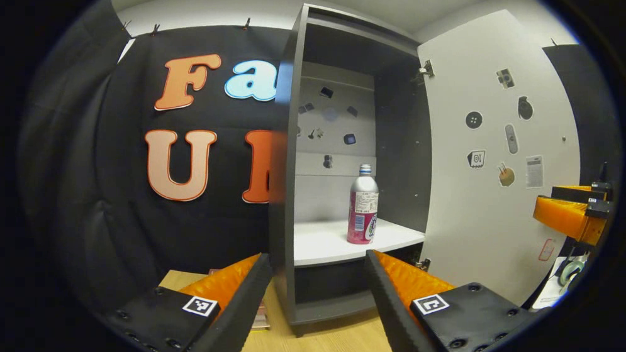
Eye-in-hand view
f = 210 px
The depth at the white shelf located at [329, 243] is 41.1 centimetres.
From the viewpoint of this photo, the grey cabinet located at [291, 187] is 31.8 centimetres away.
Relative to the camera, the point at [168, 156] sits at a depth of 61.3 centimetres.
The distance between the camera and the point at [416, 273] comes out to 10.5 centimetres.
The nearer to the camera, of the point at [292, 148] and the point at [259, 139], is the point at [292, 148].
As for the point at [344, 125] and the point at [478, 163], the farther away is the point at [344, 125].
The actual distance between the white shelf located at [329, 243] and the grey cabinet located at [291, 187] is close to 18.6 centimetres.
